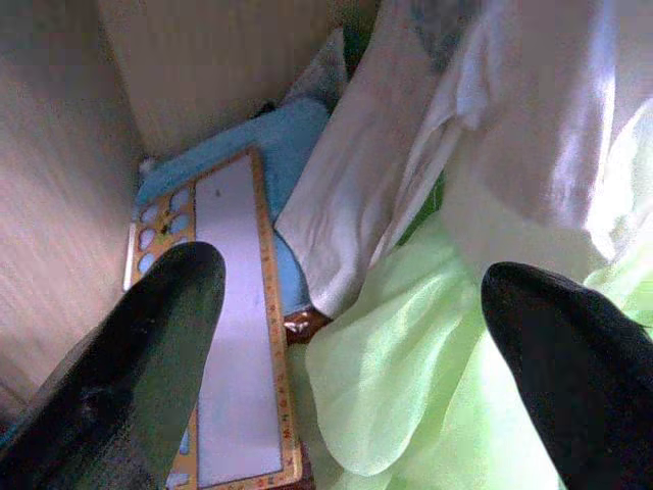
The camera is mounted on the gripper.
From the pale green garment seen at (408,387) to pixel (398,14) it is 319 millimetres.
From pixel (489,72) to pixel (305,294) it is 279 millimetres.
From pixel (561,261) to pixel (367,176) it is 235 millimetres.
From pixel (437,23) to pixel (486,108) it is 141 millimetres.
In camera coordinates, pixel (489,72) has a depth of 207 millimetres.
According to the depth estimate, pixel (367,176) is 399 millimetres from the camera.
